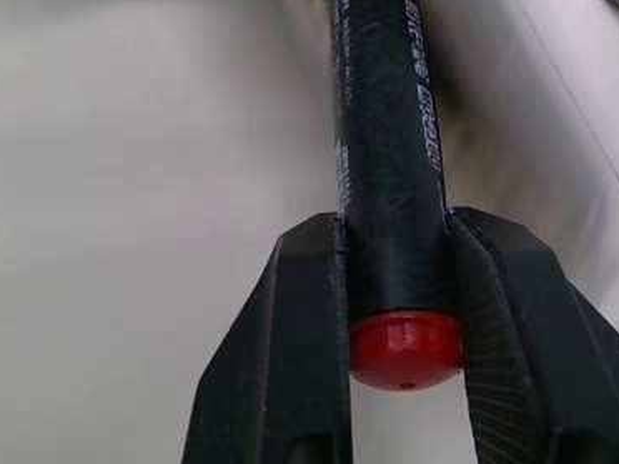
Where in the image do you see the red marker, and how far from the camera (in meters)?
[383, 115], 0.11 m
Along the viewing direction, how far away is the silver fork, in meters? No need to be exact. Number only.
not in the image
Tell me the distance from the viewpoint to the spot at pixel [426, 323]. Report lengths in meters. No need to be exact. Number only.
0.08
